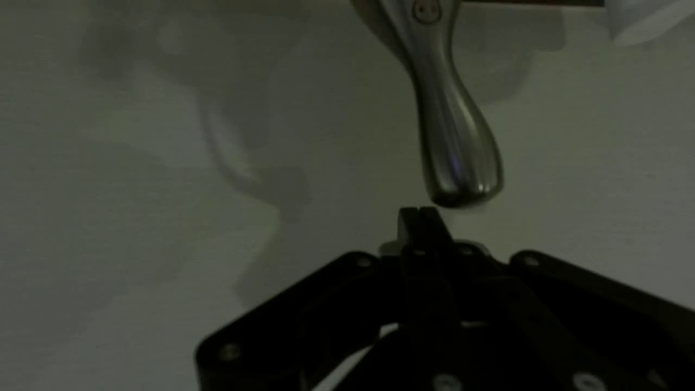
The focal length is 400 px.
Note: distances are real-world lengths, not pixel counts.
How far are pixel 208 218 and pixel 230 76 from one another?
90 mm

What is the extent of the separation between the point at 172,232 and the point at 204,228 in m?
0.02

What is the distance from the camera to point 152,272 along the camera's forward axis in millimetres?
235

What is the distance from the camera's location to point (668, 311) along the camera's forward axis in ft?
0.32

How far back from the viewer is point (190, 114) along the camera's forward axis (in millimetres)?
244

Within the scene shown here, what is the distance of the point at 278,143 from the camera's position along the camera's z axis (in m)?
0.25

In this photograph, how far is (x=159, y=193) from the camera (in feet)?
0.78

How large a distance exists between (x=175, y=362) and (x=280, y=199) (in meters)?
0.11

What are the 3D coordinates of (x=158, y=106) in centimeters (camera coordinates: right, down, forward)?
(-11.7, -5.5, 24.2)

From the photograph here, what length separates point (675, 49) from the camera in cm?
29.2

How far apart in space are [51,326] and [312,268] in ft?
0.49

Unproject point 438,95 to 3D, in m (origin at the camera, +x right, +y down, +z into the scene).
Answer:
(0.030, -0.034, 0.135)

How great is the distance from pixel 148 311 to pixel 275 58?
0.17 m

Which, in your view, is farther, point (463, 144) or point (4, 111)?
point (4, 111)

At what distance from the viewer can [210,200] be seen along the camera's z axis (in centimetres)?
24.2

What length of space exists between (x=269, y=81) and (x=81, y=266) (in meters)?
0.15

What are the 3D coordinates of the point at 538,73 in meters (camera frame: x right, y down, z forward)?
(0.130, -0.086, 0.276)

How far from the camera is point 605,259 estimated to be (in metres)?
0.27

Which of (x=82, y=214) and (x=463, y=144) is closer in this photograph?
(x=463, y=144)

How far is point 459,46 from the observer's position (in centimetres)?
27.0
